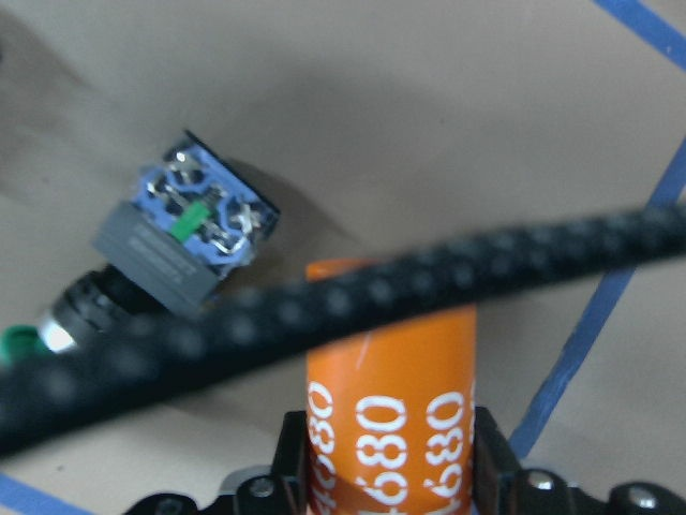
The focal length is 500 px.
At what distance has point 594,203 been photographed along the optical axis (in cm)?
17.9

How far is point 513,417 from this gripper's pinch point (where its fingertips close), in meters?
0.06

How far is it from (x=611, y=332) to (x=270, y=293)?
0.13 meters

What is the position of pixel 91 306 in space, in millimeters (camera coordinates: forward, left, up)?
(131, 67, -12)

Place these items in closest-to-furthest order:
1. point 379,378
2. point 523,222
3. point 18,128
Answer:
point 379,378, point 18,128, point 523,222

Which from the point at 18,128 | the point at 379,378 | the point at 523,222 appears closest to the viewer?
the point at 379,378

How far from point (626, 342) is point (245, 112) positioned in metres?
0.16

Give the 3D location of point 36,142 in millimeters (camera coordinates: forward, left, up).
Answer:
(153, 95, 36)

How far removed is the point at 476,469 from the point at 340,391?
0.04 meters

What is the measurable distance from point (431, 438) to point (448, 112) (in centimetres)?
10.5

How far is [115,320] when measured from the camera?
132 millimetres

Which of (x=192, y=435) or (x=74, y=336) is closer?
(x=74, y=336)

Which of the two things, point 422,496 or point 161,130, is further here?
point 161,130

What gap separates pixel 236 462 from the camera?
0.17 metres

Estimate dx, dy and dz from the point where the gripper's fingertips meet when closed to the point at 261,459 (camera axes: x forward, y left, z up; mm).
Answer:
(13, 42, -12)

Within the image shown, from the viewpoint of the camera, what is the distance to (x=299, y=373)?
172mm

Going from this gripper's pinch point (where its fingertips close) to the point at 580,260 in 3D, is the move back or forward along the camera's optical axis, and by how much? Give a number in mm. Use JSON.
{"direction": "forward", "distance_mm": 19}

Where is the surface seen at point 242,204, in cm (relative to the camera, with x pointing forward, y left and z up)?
(13.6, 2.8, 1.5)

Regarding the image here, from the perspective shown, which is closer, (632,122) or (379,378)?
(379,378)

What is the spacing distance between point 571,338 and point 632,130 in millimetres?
78

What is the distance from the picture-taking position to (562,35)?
17.1 centimetres

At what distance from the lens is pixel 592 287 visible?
18.2cm

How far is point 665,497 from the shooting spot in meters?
0.10

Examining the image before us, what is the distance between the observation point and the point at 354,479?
0.423 feet

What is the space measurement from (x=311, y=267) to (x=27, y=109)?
9.9 cm

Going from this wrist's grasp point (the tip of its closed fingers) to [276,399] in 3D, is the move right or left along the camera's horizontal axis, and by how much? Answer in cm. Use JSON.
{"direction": "left", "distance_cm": 3.7}

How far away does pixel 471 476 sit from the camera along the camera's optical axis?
13.4 centimetres
